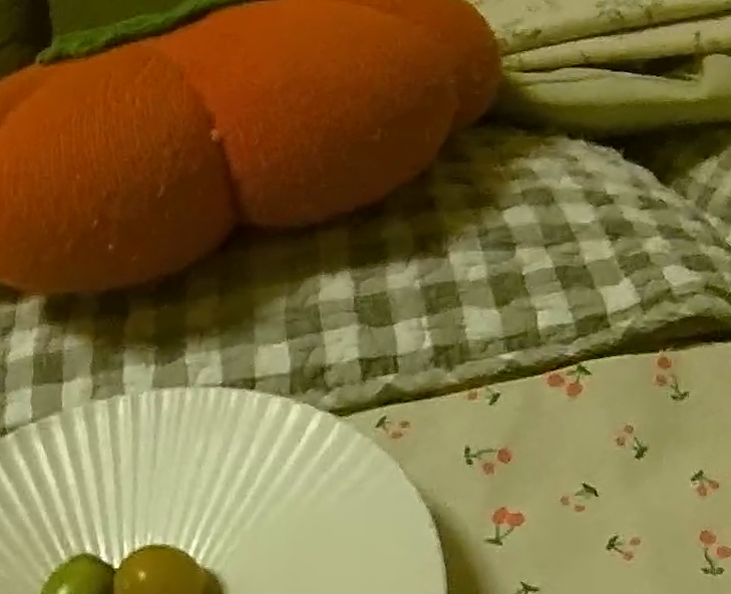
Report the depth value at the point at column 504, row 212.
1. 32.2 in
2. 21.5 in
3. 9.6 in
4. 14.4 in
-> 4
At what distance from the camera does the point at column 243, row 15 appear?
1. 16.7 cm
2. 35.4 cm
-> 2
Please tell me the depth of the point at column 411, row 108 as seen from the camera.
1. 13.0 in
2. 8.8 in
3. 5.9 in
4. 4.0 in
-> 1
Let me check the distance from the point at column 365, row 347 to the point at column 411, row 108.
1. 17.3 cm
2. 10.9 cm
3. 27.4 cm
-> 2
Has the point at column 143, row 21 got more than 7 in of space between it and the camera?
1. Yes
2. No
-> 1
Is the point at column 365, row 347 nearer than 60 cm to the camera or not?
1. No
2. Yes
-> 2
